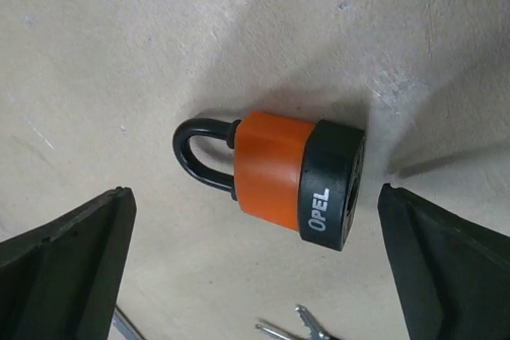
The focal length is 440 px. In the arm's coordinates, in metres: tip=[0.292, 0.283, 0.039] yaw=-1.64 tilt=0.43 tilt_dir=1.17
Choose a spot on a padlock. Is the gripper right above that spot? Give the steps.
Padlock: at (292, 185)
Spot straight below the gripper: (261, 186)
Error right in the picture ≈ 0.011 m
Error up in the picture ≈ 0.005 m
Picture right, in the arm's axes = (cos(yaw), sin(yaw)) = (cos(-1.64), sin(-1.64)) = (-0.069, -0.998)
Picture up, in the arm's axes = (-sin(yaw), cos(yaw)) = (0.998, -0.069)
Move = error right · picture right + error up · picture up = 0.011 · (-0.069, -0.998) + 0.005 · (0.998, -0.069) = (0.004, -0.011) m
Goal = tip + move = (0.292, 0.283) + (0.004, -0.011) = (0.296, 0.272) m
Distance to move = √(0.004² + (-0.011)²) = 0.012 m
Lined up (within 0.02 m)? 0.012 < 0.02, so yes
